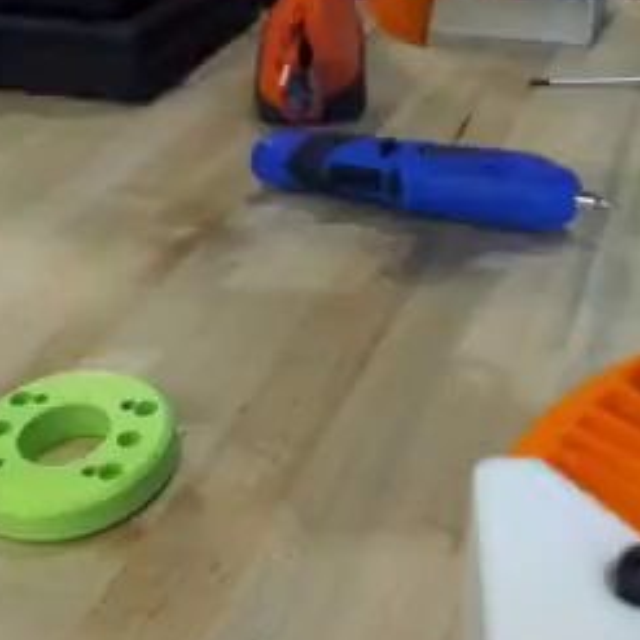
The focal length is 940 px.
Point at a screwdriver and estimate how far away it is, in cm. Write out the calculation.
Pixel: (485, 187)
Edges: (251, 161), (604, 200)
Apparent size = √((604 - 251)² + (200 - 161)²) = 355 px
Physical size ≈ 22.0 cm
Depth = focal length × physical size / apparent size = 940 × 22.0 / 355 = 58.3 cm
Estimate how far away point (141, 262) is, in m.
0.541
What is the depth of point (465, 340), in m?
0.479
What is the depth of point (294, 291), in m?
0.515
